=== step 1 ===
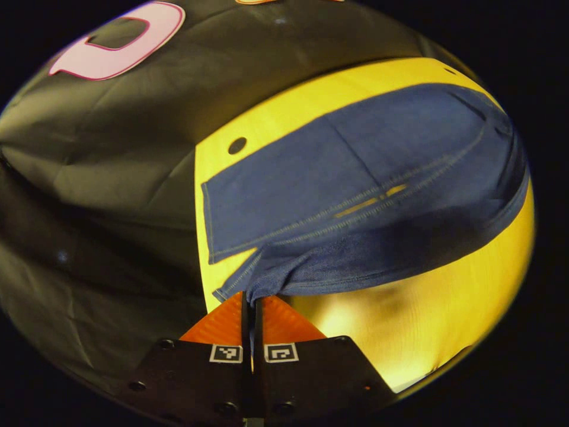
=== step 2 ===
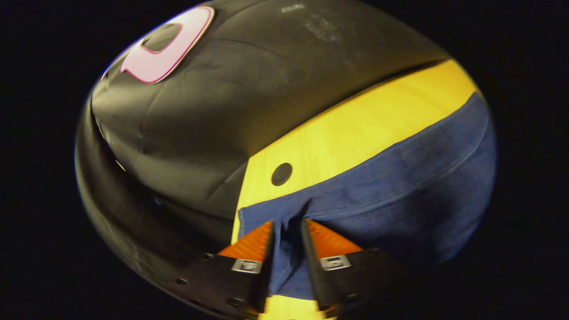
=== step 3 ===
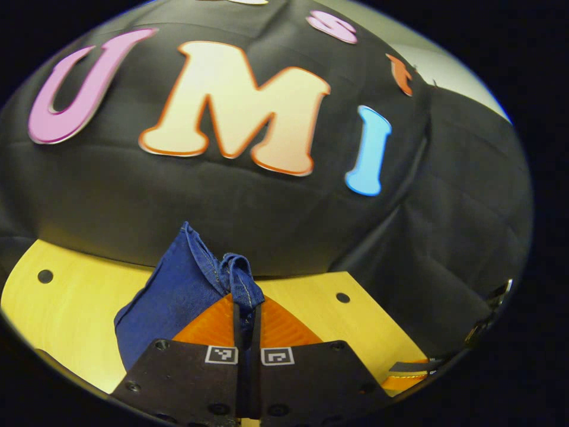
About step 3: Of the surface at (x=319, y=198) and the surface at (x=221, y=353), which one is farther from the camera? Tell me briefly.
Farther: the surface at (x=319, y=198)
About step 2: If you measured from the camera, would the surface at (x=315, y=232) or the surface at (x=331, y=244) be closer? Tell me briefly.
The surface at (x=331, y=244), it seems.
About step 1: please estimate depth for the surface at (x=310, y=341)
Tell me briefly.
Looks like 2.6 inches.
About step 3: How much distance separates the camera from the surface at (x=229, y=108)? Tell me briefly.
10.2 inches from the camera.
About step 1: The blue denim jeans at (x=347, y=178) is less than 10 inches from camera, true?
Yes
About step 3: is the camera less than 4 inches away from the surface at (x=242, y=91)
No
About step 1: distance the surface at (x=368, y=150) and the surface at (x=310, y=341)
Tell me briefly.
That's roughly 8.0 inches.
